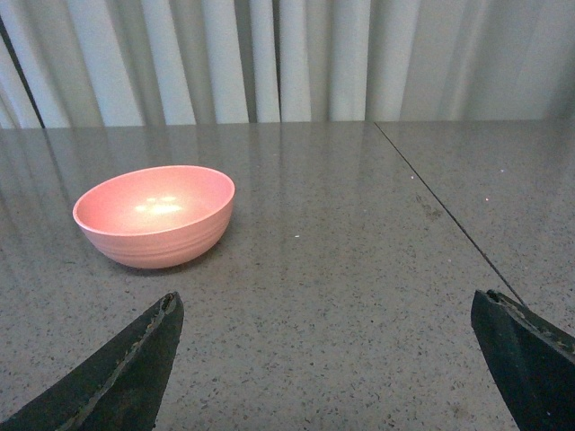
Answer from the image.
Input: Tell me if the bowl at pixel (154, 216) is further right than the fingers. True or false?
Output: false
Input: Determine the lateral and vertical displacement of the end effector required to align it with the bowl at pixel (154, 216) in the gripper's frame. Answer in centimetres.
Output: 14.6 centimetres left and 11.2 centimetres down
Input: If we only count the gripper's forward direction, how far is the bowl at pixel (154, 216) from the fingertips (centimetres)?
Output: 24.4 centimetres
